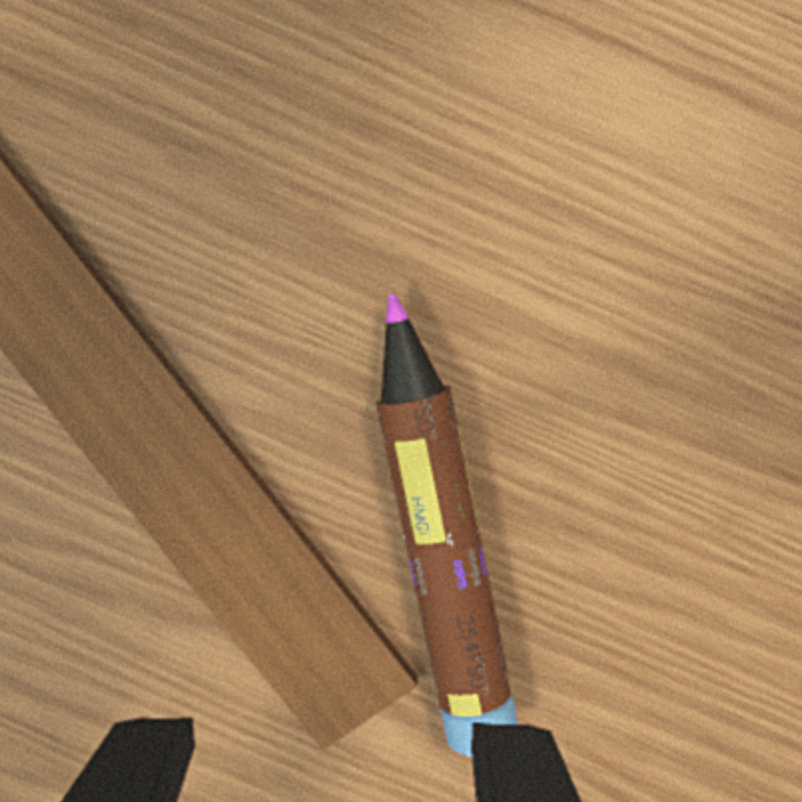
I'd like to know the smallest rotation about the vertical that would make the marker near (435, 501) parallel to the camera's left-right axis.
78°

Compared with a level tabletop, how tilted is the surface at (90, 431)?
0°

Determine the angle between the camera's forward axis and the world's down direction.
12°

